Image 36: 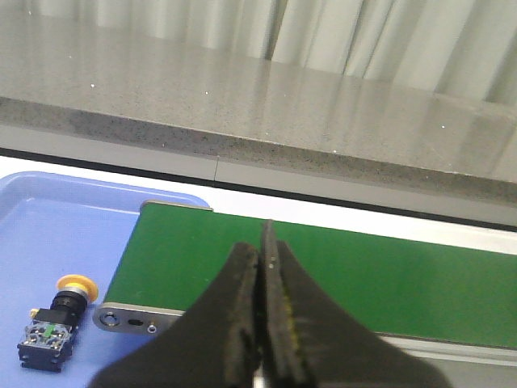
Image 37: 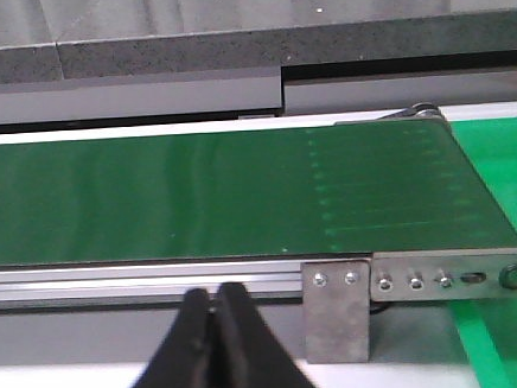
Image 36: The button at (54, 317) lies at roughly 13.2 inches from the camera.
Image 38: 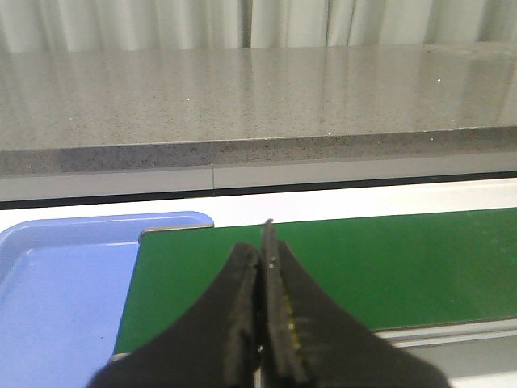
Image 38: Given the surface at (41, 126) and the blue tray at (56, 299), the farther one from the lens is the surface at (41, 126).
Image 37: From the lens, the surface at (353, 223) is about 12.6 inches away.
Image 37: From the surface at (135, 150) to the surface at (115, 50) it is 7.5 inches.
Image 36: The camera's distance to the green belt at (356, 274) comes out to 15.7 inches.
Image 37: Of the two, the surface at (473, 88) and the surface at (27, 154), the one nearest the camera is the surface at (27, 154).
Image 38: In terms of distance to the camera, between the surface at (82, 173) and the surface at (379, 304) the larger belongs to the surface at (82, 173).
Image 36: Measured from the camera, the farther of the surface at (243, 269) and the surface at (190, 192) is the surface at (190, 192).
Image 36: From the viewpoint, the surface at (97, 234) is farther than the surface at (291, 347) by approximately 16.2 inches.
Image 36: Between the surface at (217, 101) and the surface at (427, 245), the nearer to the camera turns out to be the surface at (427, 245).
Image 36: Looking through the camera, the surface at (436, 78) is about 42.5 inches away.
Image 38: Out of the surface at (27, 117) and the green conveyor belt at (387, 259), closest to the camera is the green conveyor belt at (387, 259).
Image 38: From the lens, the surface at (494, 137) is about 23.4 inches away.
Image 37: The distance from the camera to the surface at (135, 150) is 16.2 inches.
